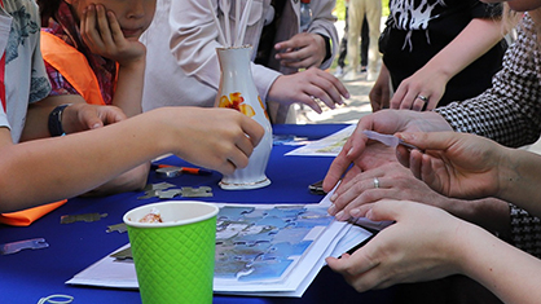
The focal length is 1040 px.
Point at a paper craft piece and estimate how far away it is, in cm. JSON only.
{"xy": [254, 250], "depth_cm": 101.6}
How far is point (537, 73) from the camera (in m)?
1.479
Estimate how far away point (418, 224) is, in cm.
98.2
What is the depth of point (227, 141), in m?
1.074
